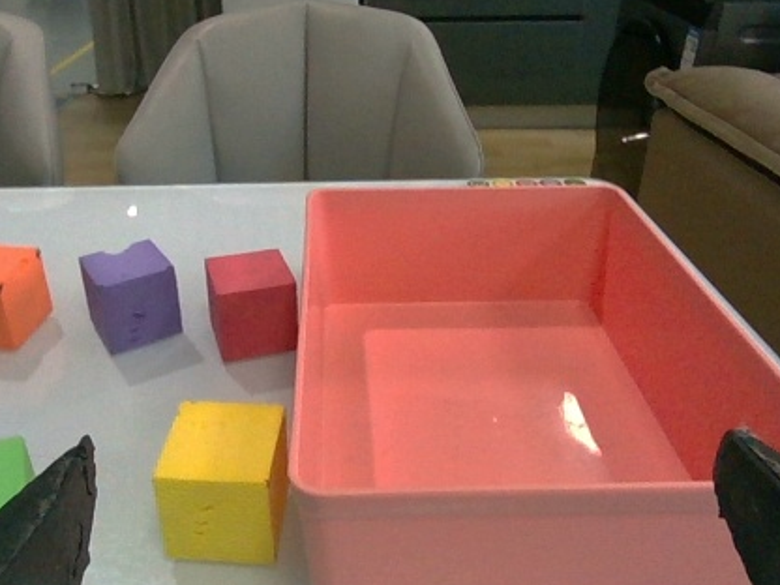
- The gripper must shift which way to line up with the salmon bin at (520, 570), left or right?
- Right.
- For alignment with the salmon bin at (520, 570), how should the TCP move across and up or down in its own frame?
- 86 mm right, 212 mm down.
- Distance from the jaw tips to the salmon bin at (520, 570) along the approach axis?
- 154 mm.
